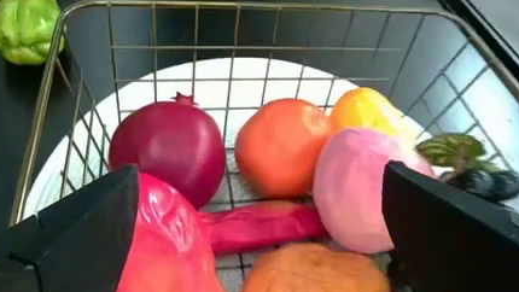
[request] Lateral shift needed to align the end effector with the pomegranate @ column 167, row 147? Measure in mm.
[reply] The lateral move that lines the hand up with the pomegranate @ column 167, row 147 is 52 millimetres to the left.
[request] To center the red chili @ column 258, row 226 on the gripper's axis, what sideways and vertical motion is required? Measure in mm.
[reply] The in-plane displacement from the gripper axis to the red chili @ column 258, row 226 amounts to 7 millimetres to the right and 105 millimetres down.
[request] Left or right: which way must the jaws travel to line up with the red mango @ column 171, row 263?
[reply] For alignment with the red mango @ column 171, row 263, the direction of travel is left.
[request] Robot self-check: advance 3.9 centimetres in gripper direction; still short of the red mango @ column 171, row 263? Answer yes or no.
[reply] yes
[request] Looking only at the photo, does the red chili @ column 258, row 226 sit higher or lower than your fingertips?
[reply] The red chili @ column 258, row 226 is lower in the photo.
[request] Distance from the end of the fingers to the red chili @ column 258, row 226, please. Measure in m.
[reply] The straight-line distance between the gripper tips and the red chili @ column 258, row 226 is 0.164 metres.
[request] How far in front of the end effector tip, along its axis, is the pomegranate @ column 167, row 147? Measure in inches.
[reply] The fingertips would draw even with the pomegranate @ column 167, row 147 after a forward move of 5.1 inches.
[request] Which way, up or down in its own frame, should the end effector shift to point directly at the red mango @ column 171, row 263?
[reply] In gripper coordinates, pointing straight at the red mango @ column 171, row 263 requires the gripper to move down.
